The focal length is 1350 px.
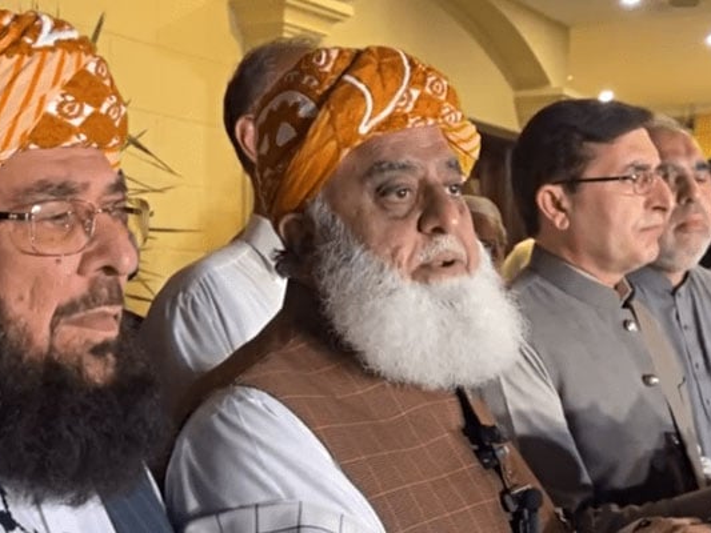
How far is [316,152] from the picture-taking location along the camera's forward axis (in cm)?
200

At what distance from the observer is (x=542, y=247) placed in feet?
8.70

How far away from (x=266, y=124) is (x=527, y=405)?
0.65 meters

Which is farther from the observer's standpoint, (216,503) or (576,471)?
(576,471)

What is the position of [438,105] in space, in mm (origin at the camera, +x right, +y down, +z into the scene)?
(127, -246, 2077)

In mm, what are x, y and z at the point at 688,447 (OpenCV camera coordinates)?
(595, 322, 2432)

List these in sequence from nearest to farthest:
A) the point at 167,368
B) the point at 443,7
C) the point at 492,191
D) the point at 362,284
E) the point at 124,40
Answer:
1. the point at 362,284
2. the point at 167,368
3. the point at 124,40
4. the point at 443,7
5. the point at 492,191

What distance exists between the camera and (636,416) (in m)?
2.42

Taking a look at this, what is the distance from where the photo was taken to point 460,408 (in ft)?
6.81

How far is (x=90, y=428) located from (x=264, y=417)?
0.99ft

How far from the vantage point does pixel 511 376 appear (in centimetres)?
229

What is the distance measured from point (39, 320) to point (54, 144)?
0.66 ft

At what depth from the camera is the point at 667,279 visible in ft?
10.1

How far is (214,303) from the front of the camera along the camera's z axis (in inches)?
101

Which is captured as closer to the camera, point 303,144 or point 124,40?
point 303,144

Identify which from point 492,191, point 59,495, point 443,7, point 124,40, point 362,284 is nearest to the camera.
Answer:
point 59,495

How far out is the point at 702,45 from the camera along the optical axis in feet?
32.2

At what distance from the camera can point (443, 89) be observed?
2102 millimetres

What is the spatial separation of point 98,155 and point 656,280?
1.81m

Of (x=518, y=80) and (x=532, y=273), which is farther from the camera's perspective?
(x=518, y=80)

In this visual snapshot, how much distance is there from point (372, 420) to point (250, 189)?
3.56 meters

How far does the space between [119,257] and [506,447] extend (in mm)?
752

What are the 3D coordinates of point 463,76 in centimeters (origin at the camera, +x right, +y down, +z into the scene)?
(63, -111, 792)
